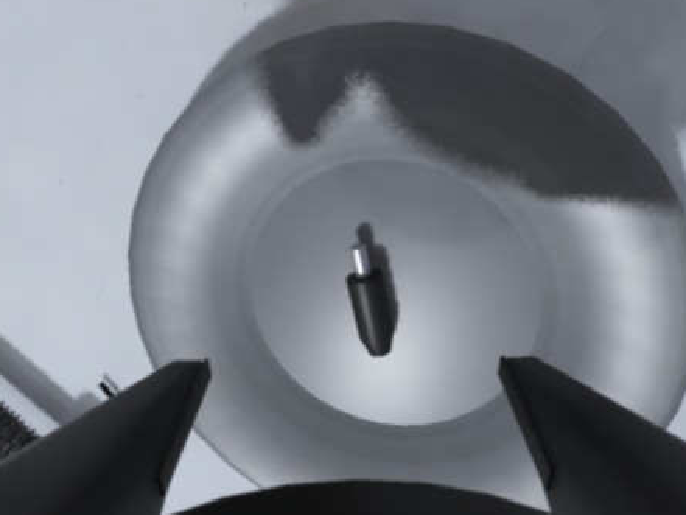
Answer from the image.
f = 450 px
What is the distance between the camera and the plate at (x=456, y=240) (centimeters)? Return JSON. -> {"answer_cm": 14.6}
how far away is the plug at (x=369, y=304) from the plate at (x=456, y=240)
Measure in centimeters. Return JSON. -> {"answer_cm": 3.5}
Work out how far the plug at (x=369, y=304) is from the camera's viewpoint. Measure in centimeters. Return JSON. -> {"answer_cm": 14.8}
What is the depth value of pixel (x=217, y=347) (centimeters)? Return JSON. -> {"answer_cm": 17.8}
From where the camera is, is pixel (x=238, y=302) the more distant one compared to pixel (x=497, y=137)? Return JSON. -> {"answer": true}
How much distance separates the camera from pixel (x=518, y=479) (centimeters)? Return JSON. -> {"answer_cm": 16.3}
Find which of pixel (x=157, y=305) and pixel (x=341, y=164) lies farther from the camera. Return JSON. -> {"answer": "pixel (x=157, y=305)"}
